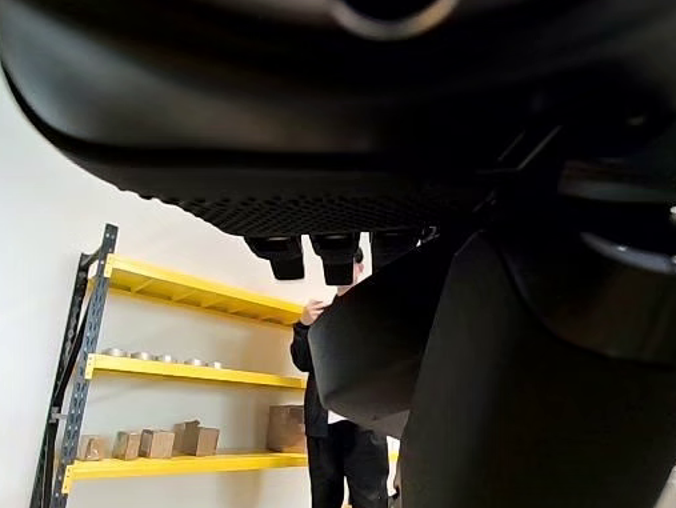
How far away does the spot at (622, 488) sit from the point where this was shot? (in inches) 2.2 inches.
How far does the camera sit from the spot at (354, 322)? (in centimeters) 11.0 centimeters.
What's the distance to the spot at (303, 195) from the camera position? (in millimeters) 76 millimeters.
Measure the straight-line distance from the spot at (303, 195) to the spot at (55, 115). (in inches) 1.5 inches.
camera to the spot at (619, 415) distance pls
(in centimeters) 5.2 centimeters.
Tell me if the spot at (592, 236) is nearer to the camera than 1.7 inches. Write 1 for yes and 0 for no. 0
